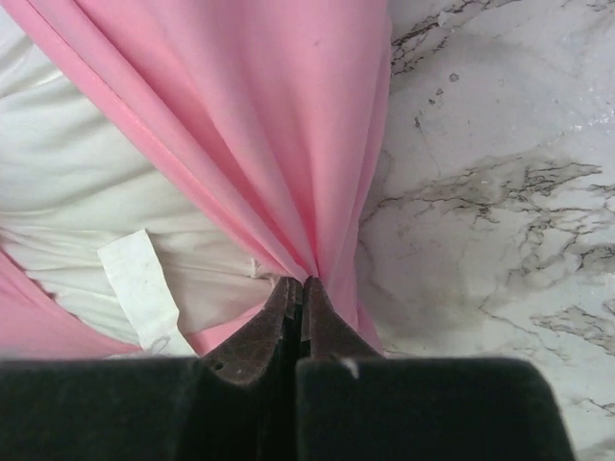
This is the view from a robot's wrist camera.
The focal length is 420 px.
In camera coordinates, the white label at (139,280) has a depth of 18.0 cm.
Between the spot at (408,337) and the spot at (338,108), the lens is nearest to the spot at (338,108).
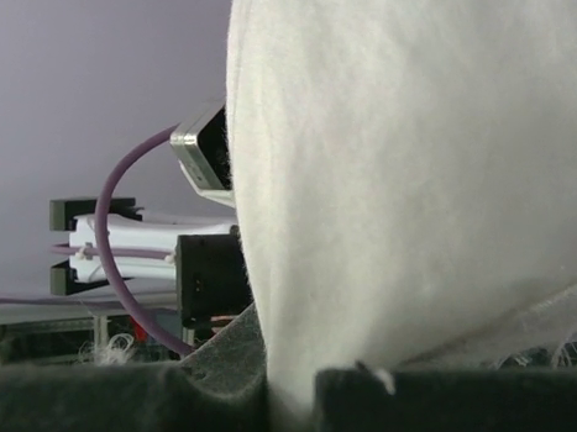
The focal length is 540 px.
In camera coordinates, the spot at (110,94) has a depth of 79.2 cm.
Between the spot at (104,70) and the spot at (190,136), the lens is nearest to the spot at (190,136).
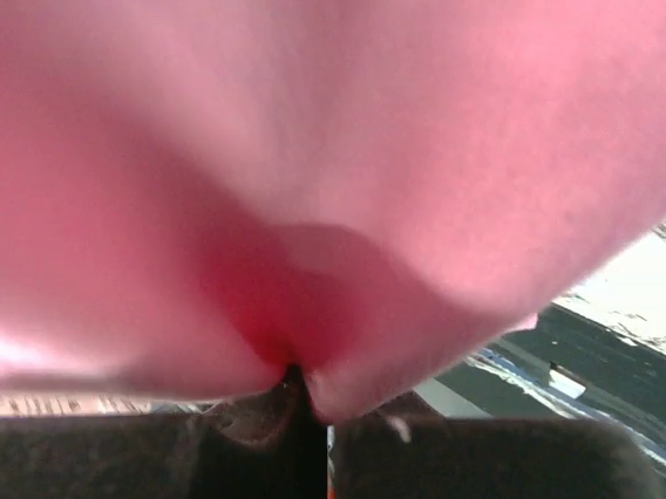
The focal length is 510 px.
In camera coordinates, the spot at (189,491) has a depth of 3.3 cm.
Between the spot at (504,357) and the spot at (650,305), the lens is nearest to the spot at (650,305).
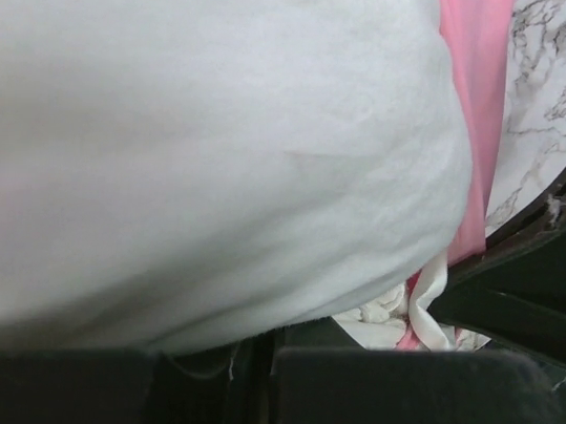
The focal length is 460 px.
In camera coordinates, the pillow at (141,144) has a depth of 7.4 cm.
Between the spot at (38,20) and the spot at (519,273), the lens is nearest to the spot at (38,20).
